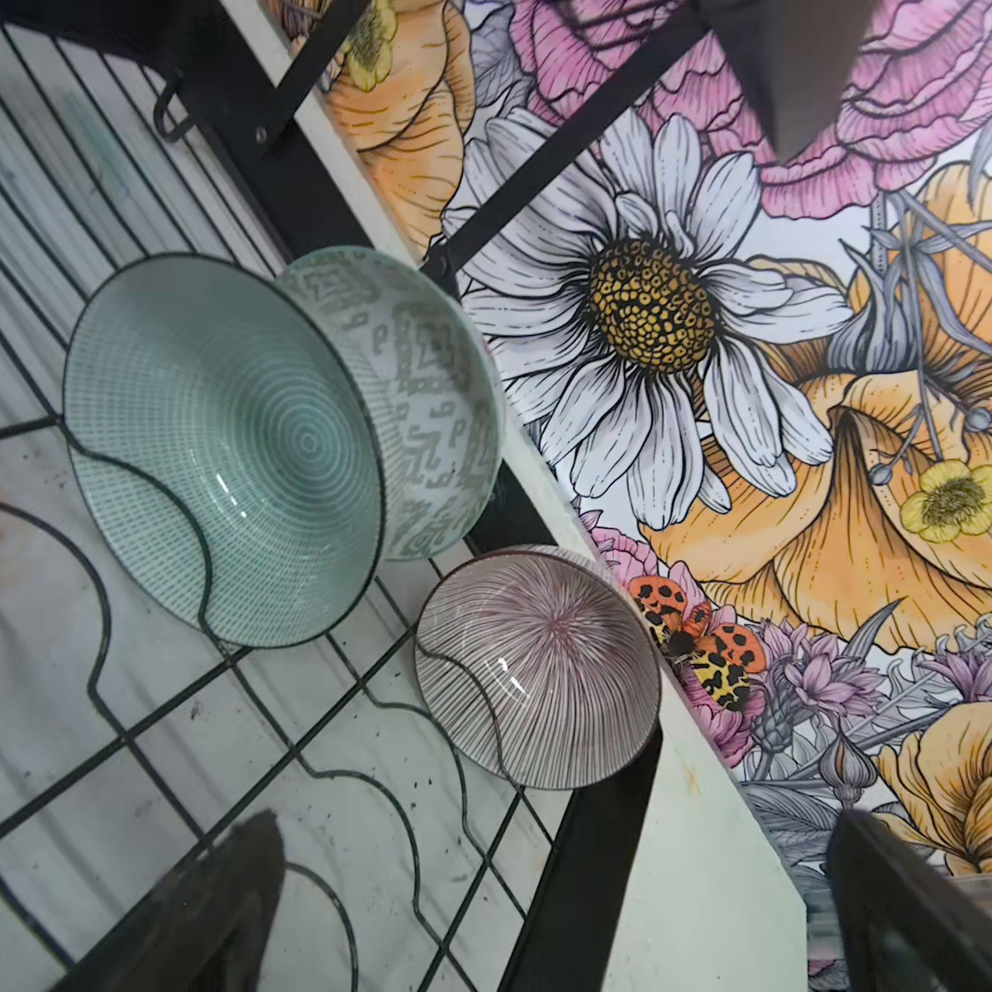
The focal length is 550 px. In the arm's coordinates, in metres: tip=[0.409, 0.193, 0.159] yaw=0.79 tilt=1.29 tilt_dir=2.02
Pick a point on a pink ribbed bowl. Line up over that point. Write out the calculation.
Pink ribbed bowl: pixel (535, 671)
Where the gripper would land: (182, 913)
Offset right in the picture ≈ 0.121 m
Offset up in the picture ≈ 0.106 m
Picture right, in the arm's axes = (cos(yaw), sin(yaw)) = (cos(0.79), sin(0.79)) = (0.704, 0.710)
Picture up, in the arm's axes = (-sin(yaw), cos(yaw)) = (-0.710, 0.704)
Move = offset right × picture right + offset up × picture up = 0.121 × (0.704, 0.710) + 0.106 × (-0.710, 0.704) = (0.010, 0.161) m
New position = tip + move = (0.409, 0.193) + (0.010, 0.161) = (0.419, 0.354) m
Distance to move = √(0.010² + 0.161²) = 0.161 m
Lined up before moving (within 0.02 m)? 0.161 ≥ 0.02, so no
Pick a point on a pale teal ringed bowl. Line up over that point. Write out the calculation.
Pale teal ringed bowl: pixel (229, 448)
Where the gripper would land: (182, 913)
Offset right in the picture ≈ -0.049 m (measured parallel to the ground, though from here the point appears right of the landing spot)
Offset up in the picture ≈ 0.130 m
Picture right, in the arm's axes = (cos(yaw), sin(yaw)) = (cos(0.79), sin(0.79)) = (0.704, 0.710)
Picture up, in the arm's axes = (-sin(yaw), cos(yaw)) = (-0.710, 0.704)
Move = offset right × picture right + offset up × picture up = -0.049 × (0.704, 0.710) + 0.130 × (-0.710, 0.704) = (-0.127, 0.057) m
New position = tip + move = (0.409, 0.193) + (-0.127, 0.057) = (0.282, 0.250) m
Distance to move = √((-0.127)² + 0.057²) = 0.139 m
Lined up before moving (within 0.02 m)? 0.139 ≥ 0.02, so no
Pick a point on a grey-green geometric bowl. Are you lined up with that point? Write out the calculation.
Grey-green geometric bowl: pixel (436, 386)
Where the gripper would land: (182, 913)
Offset right in the picture ≈ 0.012 m
Offset up in the picture ≈ 0.194 m
Picture right, in the arm's axes = (cos(yaw), sin(yaw)) = (cos(0.79), sin(0.79)) = (0.704, 0.710)
Picture up, in the arm's axes = (-sin(yaw), cos(yaw)) = (-0.710, 0.704)
Move = offset right × picture right + offset up × picture up = 0.012 × (0.704, 0.710) + 0.194 × (-0.710, 0.704) = (-0.129, 0.145) m
New position = tip + move = (0.409, 0.193) + (-0.129, 0.145) = (0.280, 0.338) m
Distance to move = √((-0.129)² + 0.145²) = 0.194 m
Lined up (within 0.02 m)? 0.194 ≥ 0.02, so no
